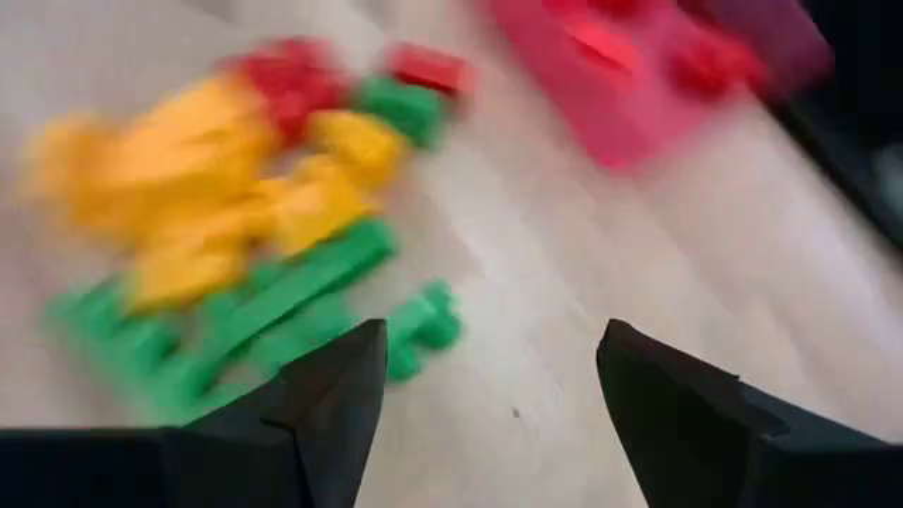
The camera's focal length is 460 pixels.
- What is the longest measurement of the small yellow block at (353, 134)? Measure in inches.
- 2.4 in.
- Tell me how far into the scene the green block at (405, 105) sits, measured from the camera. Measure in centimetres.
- 30.8 cm.
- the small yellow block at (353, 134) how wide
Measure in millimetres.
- 38 mm.
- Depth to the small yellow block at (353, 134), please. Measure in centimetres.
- 30.3 cm.
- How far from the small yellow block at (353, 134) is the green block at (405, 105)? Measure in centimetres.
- 4.1 cm.
